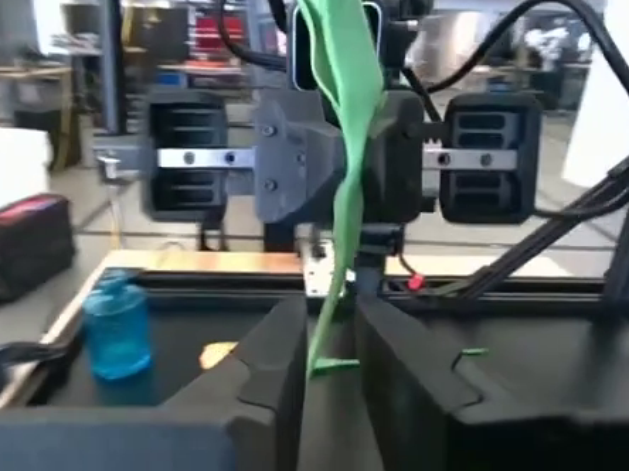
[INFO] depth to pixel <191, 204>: 23 centimetres
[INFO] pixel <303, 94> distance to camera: 20 centimetres
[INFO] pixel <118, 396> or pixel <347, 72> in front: Pixel <347, 72>
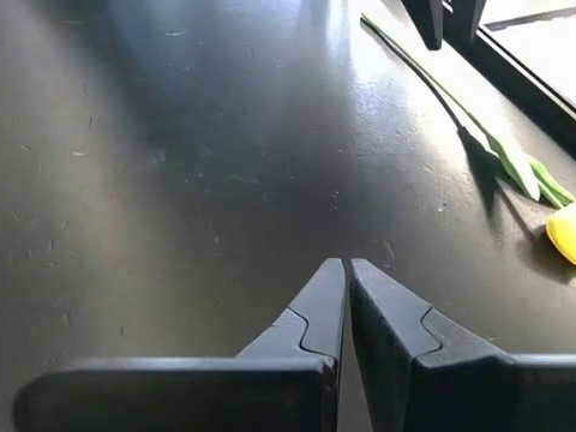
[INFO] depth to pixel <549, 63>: 186 centimetres
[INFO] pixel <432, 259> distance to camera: 26 centimetres
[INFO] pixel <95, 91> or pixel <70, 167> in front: Pixel <70, 167>
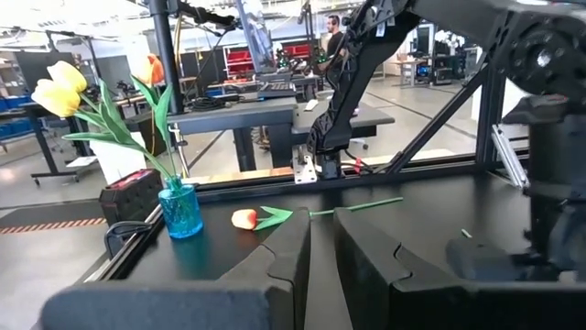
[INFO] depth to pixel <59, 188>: 327 centimetres
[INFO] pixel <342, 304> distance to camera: 35 centimetres
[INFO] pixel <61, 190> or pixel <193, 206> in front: Pixel <193, 206>
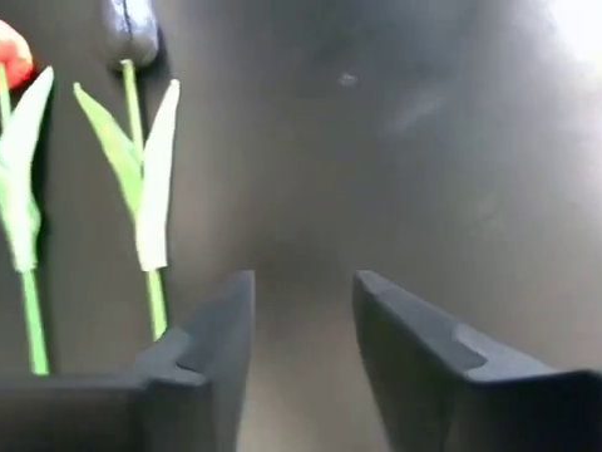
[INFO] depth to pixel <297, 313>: 23 centimetres
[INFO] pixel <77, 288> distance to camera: 21 centimetres
